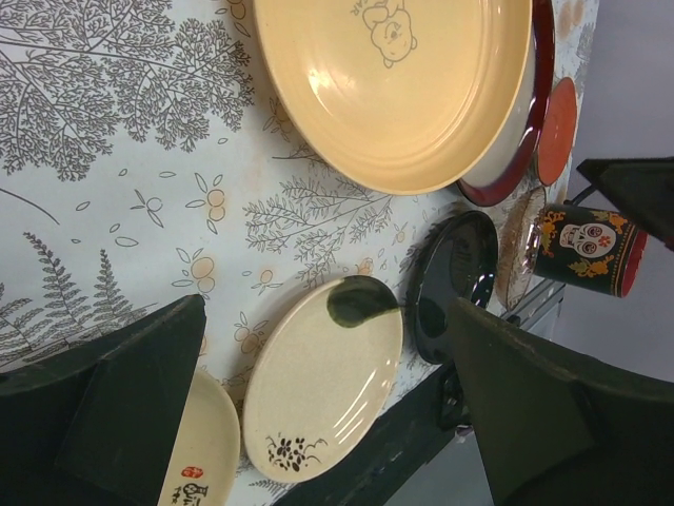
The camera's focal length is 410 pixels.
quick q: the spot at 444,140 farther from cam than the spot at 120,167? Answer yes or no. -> Yes.
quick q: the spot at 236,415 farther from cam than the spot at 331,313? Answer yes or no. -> No.
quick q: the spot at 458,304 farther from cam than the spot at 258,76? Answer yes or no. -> No.
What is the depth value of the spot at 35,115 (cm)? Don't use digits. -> Fifteen centimetres.
